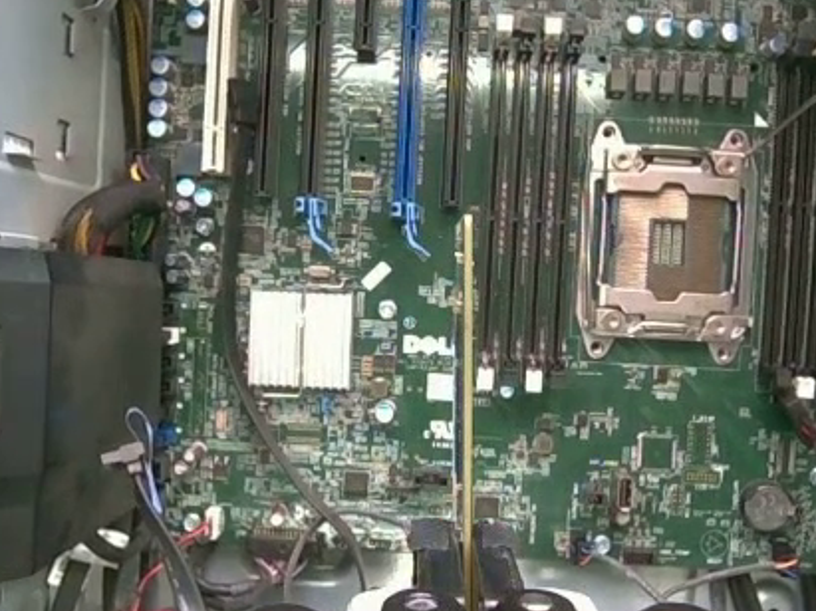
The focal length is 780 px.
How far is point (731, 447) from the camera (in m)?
0.349
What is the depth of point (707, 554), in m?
0.352
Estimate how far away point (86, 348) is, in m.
0.256
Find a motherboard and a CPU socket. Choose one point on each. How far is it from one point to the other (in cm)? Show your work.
Motherboard: at (574, 78), depth ≈ 34.3 cm
CPU socket: at (666, 211), depth ≈ 34.4 cm
Difference in the image plane ≈ 7.1 cm
Depth difference = 34.4 − 34.3 = 0.1 cm
Total distance = √(difference in the image plane² + depth difference²) = √(7.1² + 0.1²) = 7.1 cm
